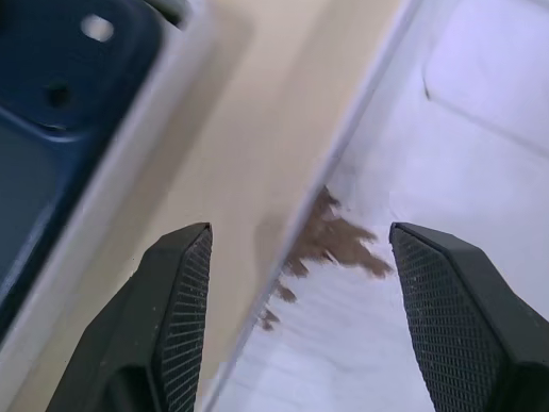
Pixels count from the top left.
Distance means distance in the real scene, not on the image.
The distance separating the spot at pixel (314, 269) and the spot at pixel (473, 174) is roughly 5.4 centimeters.
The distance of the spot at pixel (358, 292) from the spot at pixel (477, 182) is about 4.7 centimeters.
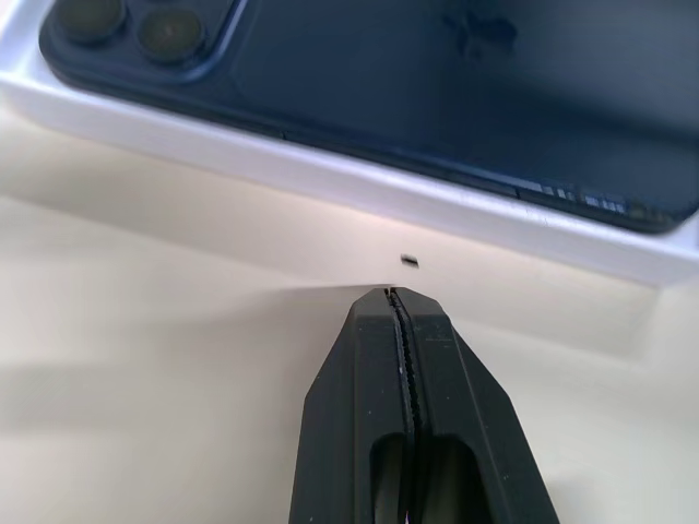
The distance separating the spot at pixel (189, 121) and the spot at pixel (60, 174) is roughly 4.2 centimeters.
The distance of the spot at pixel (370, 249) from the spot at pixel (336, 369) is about 4.2 centimeters.
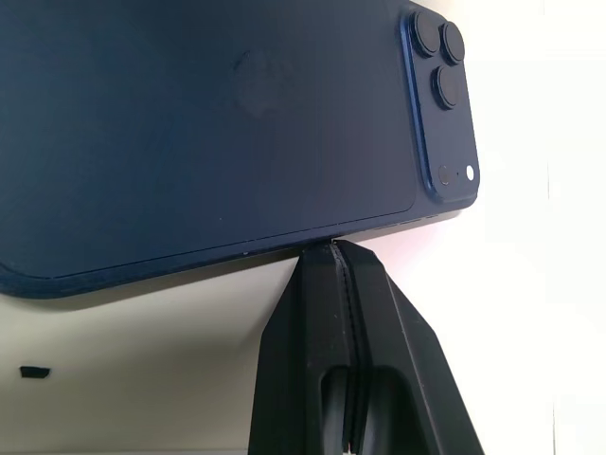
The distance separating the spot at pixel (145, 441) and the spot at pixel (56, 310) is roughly 3.1 centimeters.
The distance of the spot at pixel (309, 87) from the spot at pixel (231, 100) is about 2.2 centimeters.
